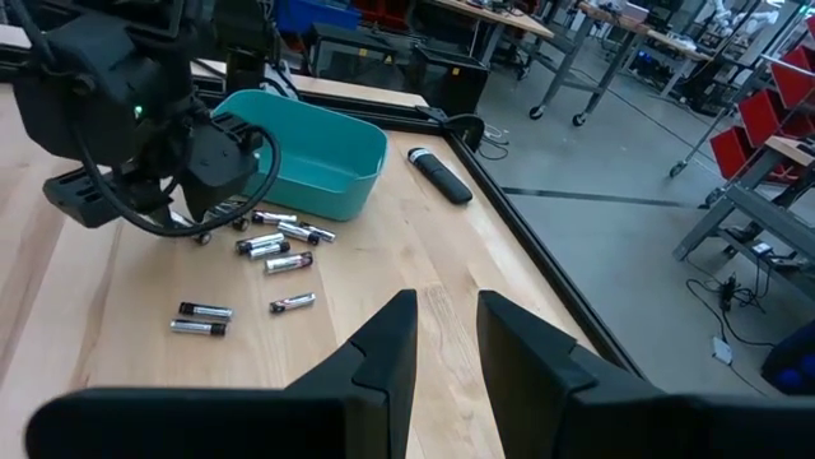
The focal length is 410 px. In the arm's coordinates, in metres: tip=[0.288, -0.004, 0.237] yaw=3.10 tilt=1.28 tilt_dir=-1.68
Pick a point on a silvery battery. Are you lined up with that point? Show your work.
Silvery battery: at (289, 230)
Spot straight below the gripper: below the image
Gap right in the image: about -0.095 m
Gap up in the image: about 0.295 m
Image right, in the arm's axes = (cos(yaw), sin(yaw)) = (cos(3.10), sin(3.10)) = (-0.999, 0.042)
Image up, in the arm's axes = (-sin(yaw), cos(yaw)) = (-0.042, -0.999)
Move = gap right * image right + gap up * image up = -0.095 * (-0.999, 0.042) + 0.295 * (-0.042, -0.999) = (0.083, -0.299) m
New position = tip + move = (0.288, -0.004) + (0.083, -0.299) = (0.371, -0.303) m
Distance to move = sqrt(0.083^2 + (-0.299)^2) = 0.310 m
Lined up (within 0.02 m)? 0.310 >= 0.02, so no
